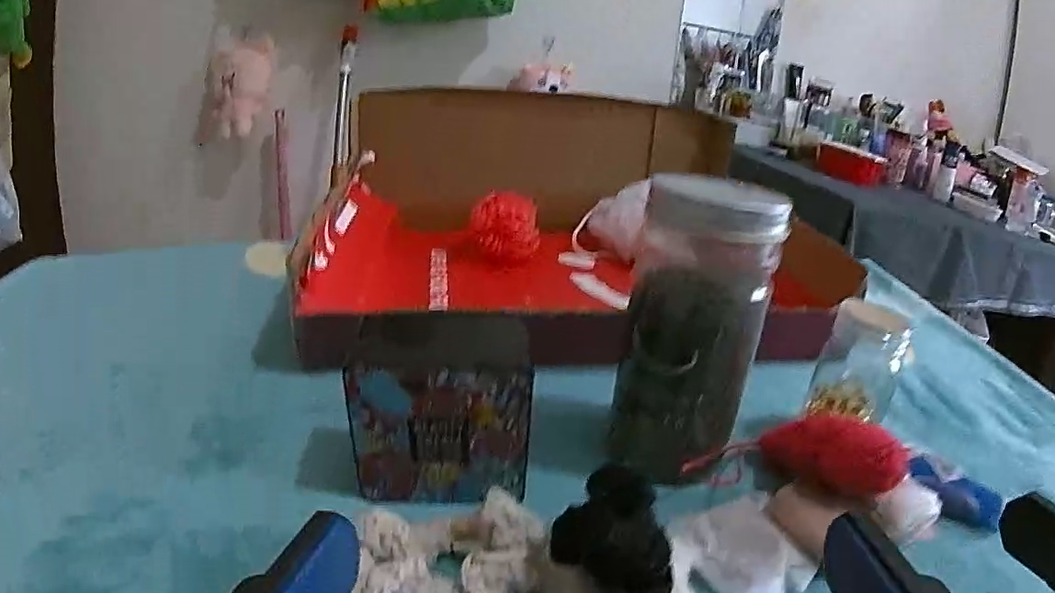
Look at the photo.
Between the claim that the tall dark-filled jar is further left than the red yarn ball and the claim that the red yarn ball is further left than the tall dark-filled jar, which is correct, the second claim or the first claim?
the second claim

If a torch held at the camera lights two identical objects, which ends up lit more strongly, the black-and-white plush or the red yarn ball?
the black-and-white plush

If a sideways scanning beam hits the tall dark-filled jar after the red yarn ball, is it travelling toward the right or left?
right

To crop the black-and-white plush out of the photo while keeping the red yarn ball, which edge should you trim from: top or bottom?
bottom

